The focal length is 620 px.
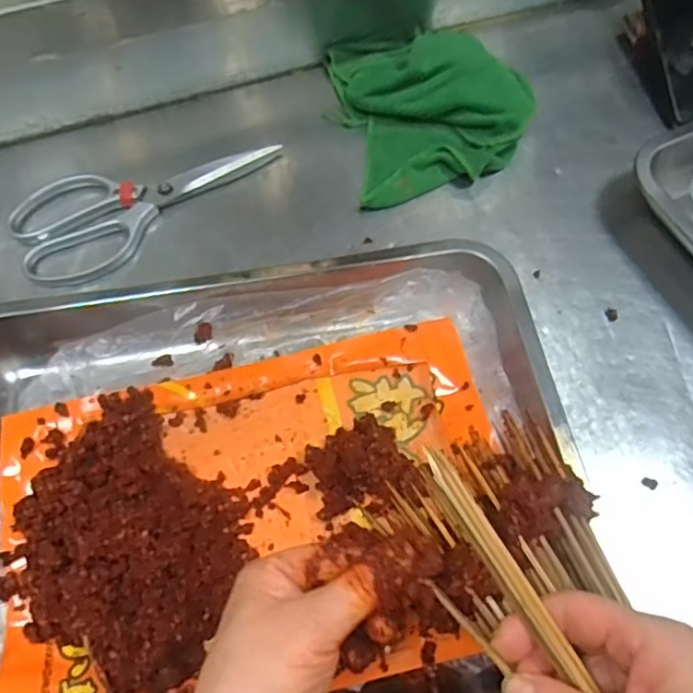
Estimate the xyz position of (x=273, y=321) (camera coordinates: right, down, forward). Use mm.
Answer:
(-52, -18, 436)

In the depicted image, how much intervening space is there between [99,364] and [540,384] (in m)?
0.290

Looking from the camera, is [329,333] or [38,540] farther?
[329,333]

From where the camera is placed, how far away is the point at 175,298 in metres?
0.439

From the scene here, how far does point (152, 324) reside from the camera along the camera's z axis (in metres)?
0.426

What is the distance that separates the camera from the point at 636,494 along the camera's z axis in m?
0.404

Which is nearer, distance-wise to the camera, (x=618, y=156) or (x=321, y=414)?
(x=321, y=414)

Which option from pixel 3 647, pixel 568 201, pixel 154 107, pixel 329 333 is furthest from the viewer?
pixel 154 107

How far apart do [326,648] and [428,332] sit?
0.800 feet

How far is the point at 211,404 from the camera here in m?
0.431

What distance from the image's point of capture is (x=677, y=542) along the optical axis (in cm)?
38.8

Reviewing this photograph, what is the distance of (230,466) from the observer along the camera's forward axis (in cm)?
41.4

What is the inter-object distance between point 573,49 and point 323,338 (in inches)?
15.66

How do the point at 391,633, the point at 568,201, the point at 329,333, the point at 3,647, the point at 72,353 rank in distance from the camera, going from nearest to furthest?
the point at 391,633, the point at 3,647, the point at 72,353, the point at 329,333, the point at 568,201

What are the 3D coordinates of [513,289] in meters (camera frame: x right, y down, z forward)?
(0.115, -0.039, 0.425)

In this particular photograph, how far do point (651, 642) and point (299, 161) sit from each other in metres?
0.435

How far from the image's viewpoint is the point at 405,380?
43.8cm

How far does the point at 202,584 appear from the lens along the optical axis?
35.9 centimetres

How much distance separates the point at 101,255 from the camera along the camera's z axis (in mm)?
493

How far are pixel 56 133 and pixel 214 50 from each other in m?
0.163

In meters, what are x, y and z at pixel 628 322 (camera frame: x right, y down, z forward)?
(0.212, -0.018, 0.465)

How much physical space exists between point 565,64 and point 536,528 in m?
0.465
